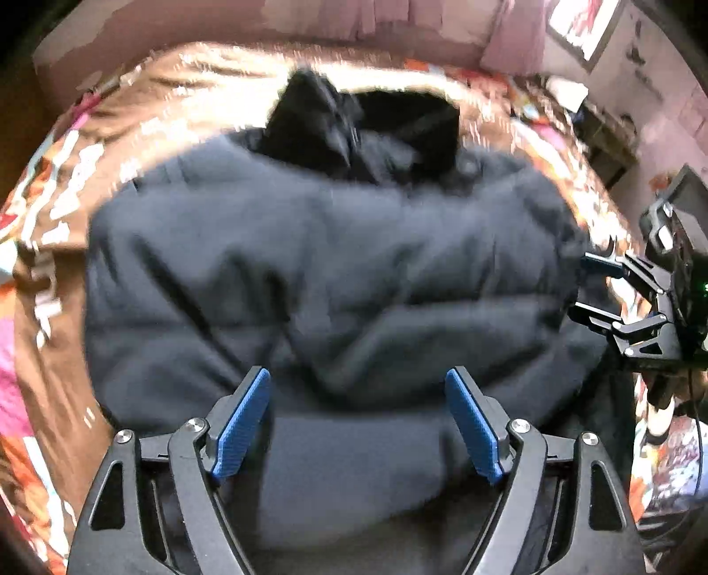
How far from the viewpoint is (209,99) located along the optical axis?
25.0cm

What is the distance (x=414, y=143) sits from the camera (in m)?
0.269

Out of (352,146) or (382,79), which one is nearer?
(352,146)

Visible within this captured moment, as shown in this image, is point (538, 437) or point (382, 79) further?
point (382, 79)

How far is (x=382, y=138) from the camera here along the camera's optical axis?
0.259m

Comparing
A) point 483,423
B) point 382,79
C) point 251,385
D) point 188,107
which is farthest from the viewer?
point 382,79

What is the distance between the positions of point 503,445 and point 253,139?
260mm

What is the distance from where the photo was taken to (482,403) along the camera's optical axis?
0.082 metres

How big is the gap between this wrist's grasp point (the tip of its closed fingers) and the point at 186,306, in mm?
89

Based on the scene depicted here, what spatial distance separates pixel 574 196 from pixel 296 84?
0.646 meters

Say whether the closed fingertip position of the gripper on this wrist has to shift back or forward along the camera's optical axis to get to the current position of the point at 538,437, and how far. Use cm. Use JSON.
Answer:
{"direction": "back", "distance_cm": 7.0}

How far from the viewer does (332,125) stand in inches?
8.11

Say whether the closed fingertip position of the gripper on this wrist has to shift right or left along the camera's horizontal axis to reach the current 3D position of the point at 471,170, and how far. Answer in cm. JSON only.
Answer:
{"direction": "right", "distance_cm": 13.9}

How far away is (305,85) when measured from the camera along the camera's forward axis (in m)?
0.186

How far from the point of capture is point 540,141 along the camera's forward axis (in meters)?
0.609

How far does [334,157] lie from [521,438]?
9.30 inches

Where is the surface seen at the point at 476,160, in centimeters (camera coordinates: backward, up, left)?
(-28.2, 17.0, -15.1)

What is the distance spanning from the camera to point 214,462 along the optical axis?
58 mm

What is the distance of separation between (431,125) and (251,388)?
0.310m

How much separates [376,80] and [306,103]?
0.771 ft

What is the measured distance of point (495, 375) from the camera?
14.6 centimetres

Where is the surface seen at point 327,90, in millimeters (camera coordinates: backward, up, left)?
(-197, 192, 25)

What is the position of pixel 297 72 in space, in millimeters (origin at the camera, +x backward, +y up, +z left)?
(-185, 211, 54)

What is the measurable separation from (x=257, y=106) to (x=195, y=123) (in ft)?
0.249

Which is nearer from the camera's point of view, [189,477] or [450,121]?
[189,477]

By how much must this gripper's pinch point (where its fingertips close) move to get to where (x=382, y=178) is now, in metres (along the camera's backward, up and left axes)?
(-0.115, 0.150, -0.027)

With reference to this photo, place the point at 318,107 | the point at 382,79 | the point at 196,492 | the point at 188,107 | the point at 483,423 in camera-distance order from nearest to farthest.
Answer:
the point at 196,492
the point at 483,423
the point at 318,107
the point at 188,107
the point at 382,79
